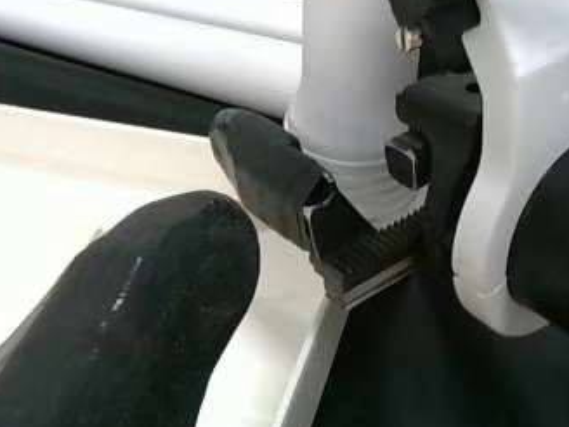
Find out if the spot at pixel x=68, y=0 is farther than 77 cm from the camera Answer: No
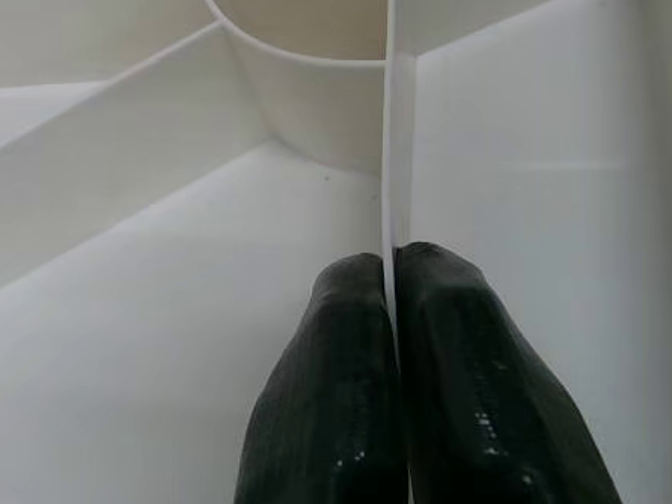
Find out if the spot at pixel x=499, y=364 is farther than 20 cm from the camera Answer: No
